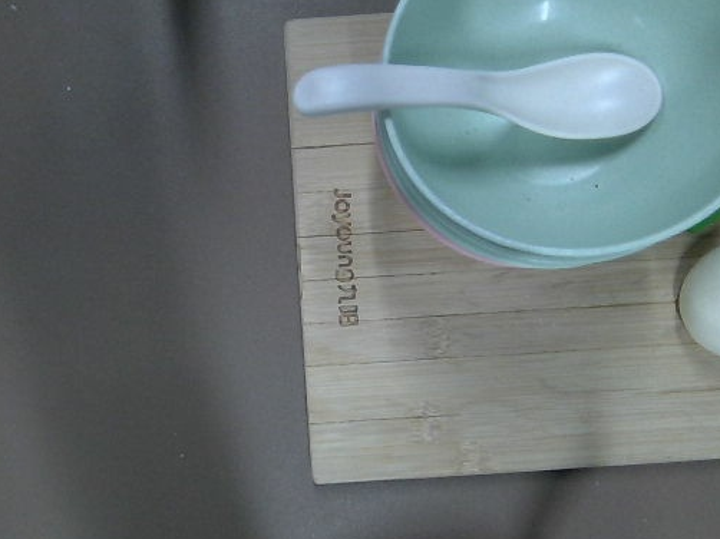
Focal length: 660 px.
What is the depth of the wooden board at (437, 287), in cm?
34.1
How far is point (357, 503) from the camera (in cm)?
36.8
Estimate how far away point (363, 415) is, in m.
0.35
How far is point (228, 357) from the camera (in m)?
0.36
